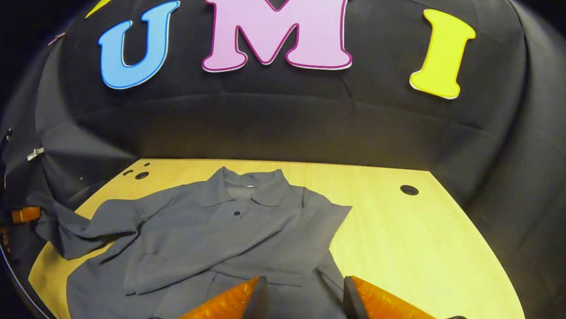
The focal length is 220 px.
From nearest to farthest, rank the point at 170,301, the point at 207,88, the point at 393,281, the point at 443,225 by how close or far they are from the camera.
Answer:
1. the point at 170,301
2. the point at 393,281
3. the point at 443,225
4. the point at 207,88

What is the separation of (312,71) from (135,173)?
2.323 ft

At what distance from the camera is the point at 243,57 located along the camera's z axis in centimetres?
47.9

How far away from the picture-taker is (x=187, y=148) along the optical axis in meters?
0.681

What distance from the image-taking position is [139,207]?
1.463 ft

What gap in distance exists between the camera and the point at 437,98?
46.6 centimetres

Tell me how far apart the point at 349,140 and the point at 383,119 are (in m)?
0.121

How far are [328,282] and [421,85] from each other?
0.565 metres

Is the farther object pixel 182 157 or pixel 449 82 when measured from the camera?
pixel 182 157

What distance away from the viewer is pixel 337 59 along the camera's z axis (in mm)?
458

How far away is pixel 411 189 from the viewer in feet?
1.719

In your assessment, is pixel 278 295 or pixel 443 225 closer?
pixel 278 295

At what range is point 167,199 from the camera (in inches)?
19.22

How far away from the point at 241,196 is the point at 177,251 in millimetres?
226

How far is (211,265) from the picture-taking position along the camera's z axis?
0.288m

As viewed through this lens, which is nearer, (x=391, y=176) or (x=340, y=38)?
(x=340, y=38)

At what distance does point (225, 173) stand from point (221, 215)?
175mm

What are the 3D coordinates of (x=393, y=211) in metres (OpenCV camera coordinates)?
(0.256, 0.131, 0.436)

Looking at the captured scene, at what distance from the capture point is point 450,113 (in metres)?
0.484

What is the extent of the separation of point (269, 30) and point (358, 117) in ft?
1.149

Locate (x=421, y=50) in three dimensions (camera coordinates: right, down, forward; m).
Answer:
(0.334, -0.338, 0.396)

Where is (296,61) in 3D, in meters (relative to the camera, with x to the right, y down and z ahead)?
(0.026, -0.274, 0.475)

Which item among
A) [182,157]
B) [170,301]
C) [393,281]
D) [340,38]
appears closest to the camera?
[170,301]
